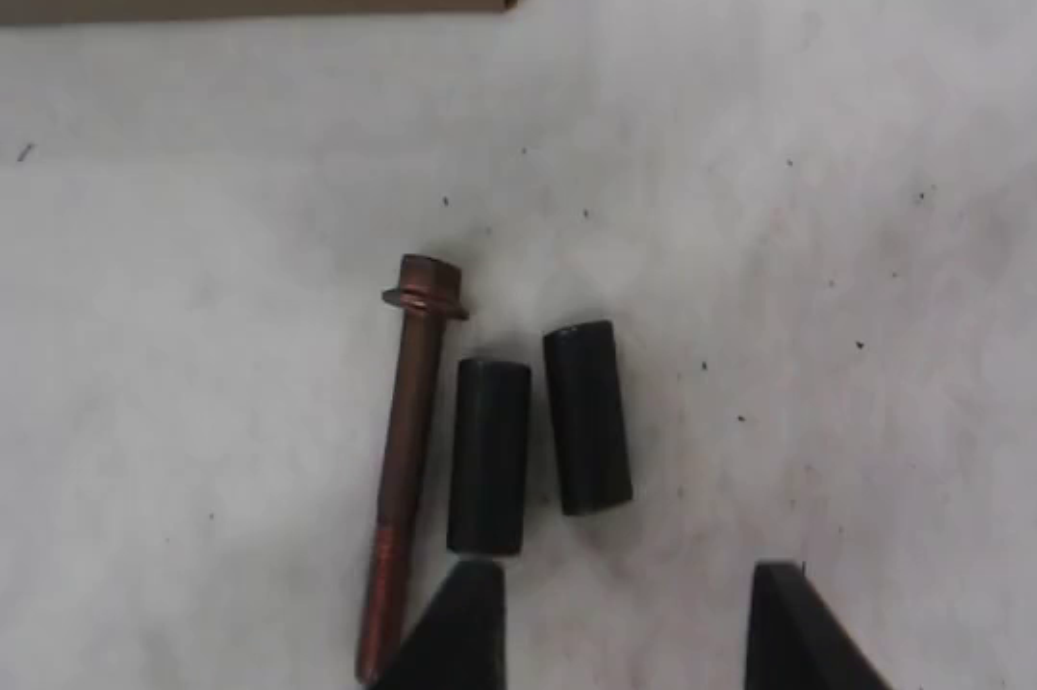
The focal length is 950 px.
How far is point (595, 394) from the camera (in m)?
0.20
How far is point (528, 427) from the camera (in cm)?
21.1
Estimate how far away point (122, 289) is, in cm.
20.3
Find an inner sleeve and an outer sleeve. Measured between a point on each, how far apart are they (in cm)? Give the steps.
Inner sleeve: at (489, 452), depth ≈ 19.8 cm
Outer sleeve: at (587, 416), depth ≈ 20.5 cm
Difference in the image plane ≈ 2.2 cm
Depth difference = 20.5 − 19.8 = 0.7 cm
Straight-line distance = √(difference in the image plane² + depth difference²) = √(2.2² + 0.7²) = 2.3 cm
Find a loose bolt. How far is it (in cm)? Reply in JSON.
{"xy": [408, 469], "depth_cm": 20.4}
